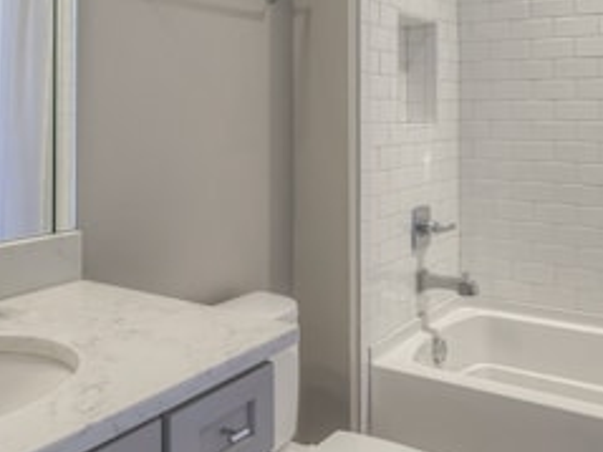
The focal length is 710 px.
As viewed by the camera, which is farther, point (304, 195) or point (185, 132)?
point (304, 195)

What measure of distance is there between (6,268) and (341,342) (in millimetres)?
1100

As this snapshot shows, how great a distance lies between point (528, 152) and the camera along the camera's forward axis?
2.72 m

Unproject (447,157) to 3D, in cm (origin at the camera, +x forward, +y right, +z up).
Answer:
(275, 55, 28)

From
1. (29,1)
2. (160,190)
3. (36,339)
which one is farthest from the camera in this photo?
(160,190)

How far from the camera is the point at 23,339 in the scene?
1119 mm

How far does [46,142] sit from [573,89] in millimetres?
1938

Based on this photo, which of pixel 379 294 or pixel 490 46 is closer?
pixel 379 294

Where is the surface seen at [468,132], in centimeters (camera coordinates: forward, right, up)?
(281, 65, 38)

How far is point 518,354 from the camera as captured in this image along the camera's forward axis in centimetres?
275

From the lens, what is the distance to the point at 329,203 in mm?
2122

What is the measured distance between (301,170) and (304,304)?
401 mm

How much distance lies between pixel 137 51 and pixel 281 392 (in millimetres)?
857

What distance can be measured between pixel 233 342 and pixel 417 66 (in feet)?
5.90

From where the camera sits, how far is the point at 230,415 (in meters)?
1.06

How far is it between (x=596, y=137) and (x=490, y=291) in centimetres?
70

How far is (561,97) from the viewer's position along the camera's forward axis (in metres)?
2.62

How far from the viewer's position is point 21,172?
1.39m

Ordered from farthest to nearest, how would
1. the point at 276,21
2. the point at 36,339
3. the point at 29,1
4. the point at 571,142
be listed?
the point at 571,142
the point at 276,21
the point at 29,1
the point at 36,339

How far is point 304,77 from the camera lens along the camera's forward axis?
2119mm

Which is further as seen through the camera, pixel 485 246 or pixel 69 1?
pixel 485 246

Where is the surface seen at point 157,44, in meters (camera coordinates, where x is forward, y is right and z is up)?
(1.65, -0.35, 0.44)

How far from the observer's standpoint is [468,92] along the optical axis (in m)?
2.78
